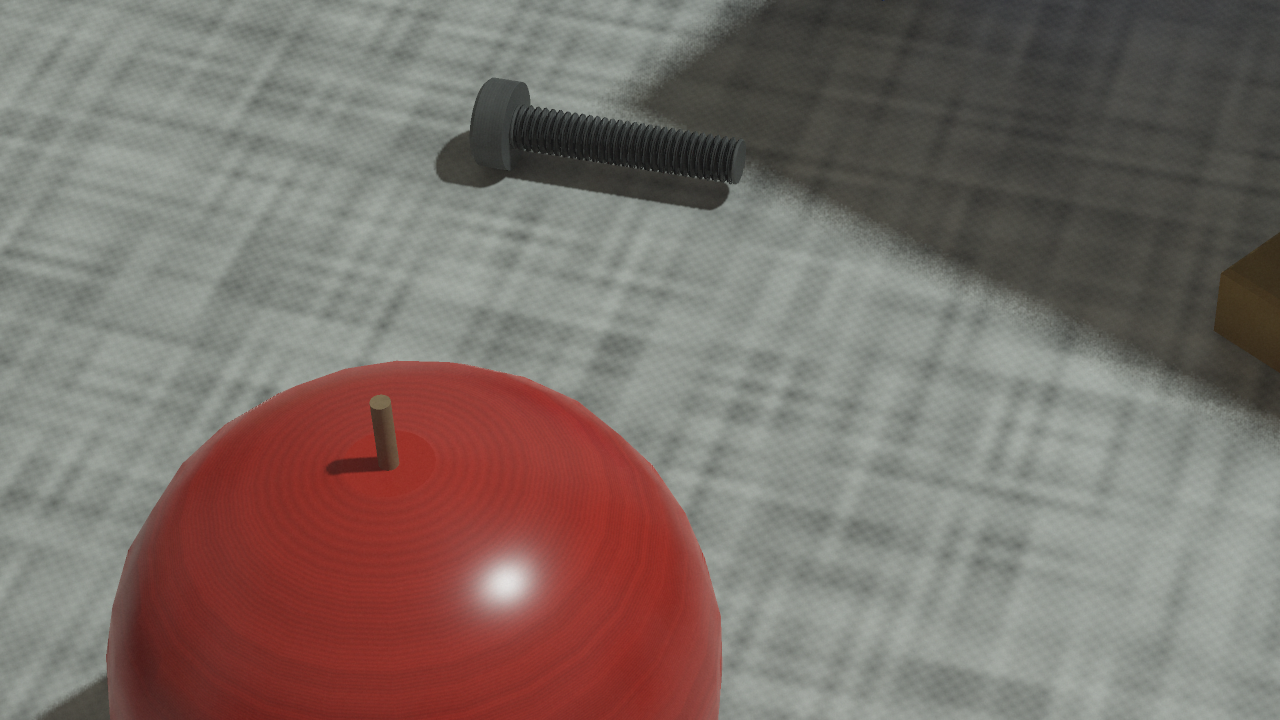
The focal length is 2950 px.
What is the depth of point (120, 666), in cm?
35.9
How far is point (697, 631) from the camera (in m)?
0.36
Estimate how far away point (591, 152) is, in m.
0.49
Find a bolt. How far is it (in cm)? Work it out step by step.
Position in the image: (592, 138)
Opposite edges: (471, 119), (744, 162)
Apparent size = sqrt((744 - 471)^2 + (162 - 119)^2) = 276 px
Real size: about 4.7 cm
Depth = focal length * real size / apparent size = 2950 * 4.7 / 276 = 50.2 cm
